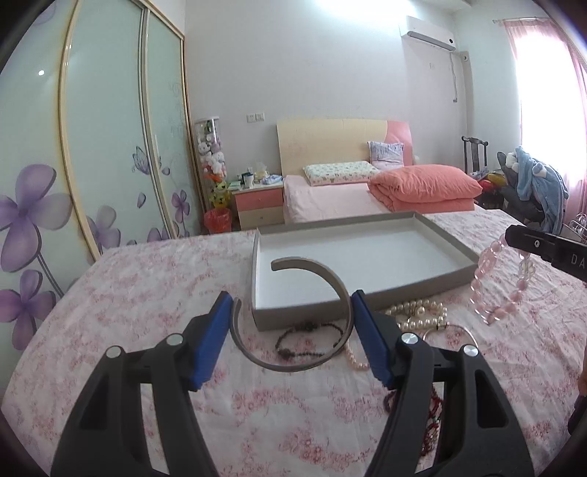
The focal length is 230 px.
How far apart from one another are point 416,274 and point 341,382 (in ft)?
0.65

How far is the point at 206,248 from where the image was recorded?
424mm

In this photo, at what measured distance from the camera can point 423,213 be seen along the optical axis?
1177 millimetres

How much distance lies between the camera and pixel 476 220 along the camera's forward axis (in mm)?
430

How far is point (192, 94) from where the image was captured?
1777mm

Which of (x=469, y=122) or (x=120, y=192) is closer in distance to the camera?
(x=120, y=192)

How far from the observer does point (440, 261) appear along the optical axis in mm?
308

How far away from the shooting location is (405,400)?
0.147ft

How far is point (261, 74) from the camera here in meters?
1.78

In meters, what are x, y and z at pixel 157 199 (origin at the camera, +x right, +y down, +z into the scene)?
(-0.949, -0.282, 1.369)

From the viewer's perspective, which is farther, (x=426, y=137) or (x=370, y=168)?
(x=426, y=137)

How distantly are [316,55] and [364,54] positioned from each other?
1.771 feet

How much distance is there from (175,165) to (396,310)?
1.91 m

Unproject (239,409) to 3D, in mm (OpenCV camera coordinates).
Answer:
(-46, 147, 150)

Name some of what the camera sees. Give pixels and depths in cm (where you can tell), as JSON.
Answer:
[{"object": "dark bead bracelet", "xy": [308, 343]}, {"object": "pearl necklace", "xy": [421, 313]}, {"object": "grey open cuff bangle", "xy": [293, 365]}, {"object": "shallow grey tray", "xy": [367, 250], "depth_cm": 36.2}]

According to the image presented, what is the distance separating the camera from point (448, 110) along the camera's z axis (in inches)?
79.87

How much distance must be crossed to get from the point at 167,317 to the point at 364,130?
236.9 centimetres

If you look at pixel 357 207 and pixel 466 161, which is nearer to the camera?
pixel 357 207
